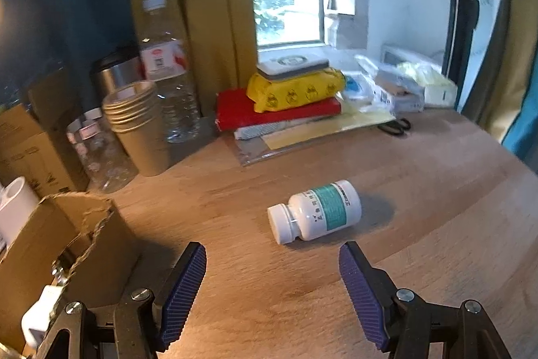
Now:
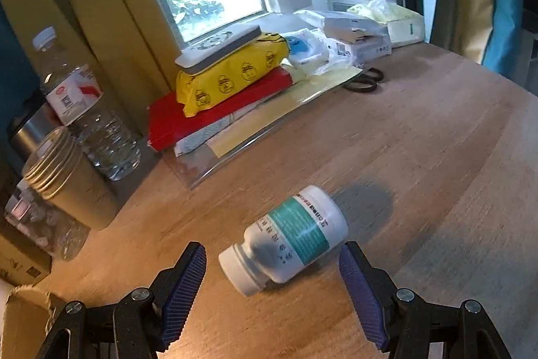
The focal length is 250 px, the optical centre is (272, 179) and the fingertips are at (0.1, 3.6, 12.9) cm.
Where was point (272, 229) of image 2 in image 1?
[313, 197]
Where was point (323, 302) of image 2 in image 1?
[331, 264]
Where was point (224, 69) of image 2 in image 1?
[295, 85]
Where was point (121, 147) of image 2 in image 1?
[187, 117]
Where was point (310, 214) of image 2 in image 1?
[340, 196]
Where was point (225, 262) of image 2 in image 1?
[274, 211]
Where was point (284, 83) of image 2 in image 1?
[334, 111]
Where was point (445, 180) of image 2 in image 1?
[436, 210]
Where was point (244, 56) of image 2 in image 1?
[312, 80]
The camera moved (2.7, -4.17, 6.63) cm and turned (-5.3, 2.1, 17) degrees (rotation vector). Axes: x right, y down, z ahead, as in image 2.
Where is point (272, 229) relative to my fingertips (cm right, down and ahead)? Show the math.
Same point in image 1: (313, 197)
Lens distortion: small
With the camera's turn undone = (313, 197) rotated by (5.3, -2.1, -17) degrees = (304, 163)
Shift in y = 163 - 229 = -66 px
Pixels from centre = 163 - 179 = -16 px
Depth = (focal length * move down - pixels from centre * move ahead) / shift = (250 * (-4.17) - (-16) * 6.63) / (-66) = (-1042.5 - (-106.08)) / (-66) = -936.42 / (-66) = 14.2 cm
Right of the camera = (x - centre x) * depth / focal length = (272 - 272) * 14.2 / 250 = 0.0 cm
Down from the camera = (y - centre y) * depth / focal length = (229 - 179) * 14.2 / 250 = 2.8 cm
Offset = (right, down, depth) - fingertips = (0.0, 2.8, 14.2) - (0.1, 3.6, 12.9) = (-0.1, -0.8, 1.3) cm
Would the fingertips close on that exact spot? maybe
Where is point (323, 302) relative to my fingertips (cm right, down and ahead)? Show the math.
Same point in image 1: (331, 264)
Lens distortion: too large to triangulate
Depth: about 14.5 cm
Right of the camera: about 3.3 cm
Down from the camera: about 8.0 cm
Offset = (right, down, depth) - fingertips = (3.3, 8.0, 14.5) - (0.1, 3.6, 12.9) = (3.2, 4.4, 1.6) cm
Would the fingertips close on that exact spot? no
